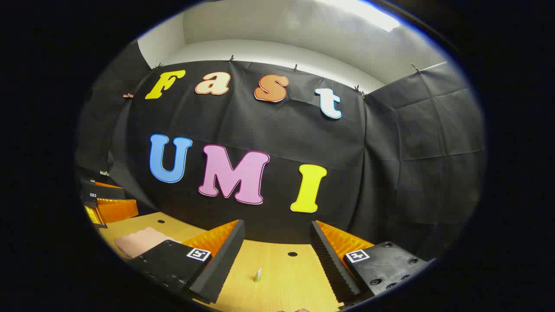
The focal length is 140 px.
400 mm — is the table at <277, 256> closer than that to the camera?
No
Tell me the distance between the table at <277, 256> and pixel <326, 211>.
Taking depth into account, the table at <277, 256> and pixel <326, 211> are 403 mm apart.
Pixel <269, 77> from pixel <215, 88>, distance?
The estimated distance from pixel <215, 88> to pixel <269, 77> is 365 mm.
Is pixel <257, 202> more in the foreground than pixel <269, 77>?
Yes
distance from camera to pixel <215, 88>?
The depth at pixel <215, 88> is 726 mm.
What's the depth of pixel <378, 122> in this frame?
Relative to the camera, pixel <378, 122> sits at a depth of 755 mm.
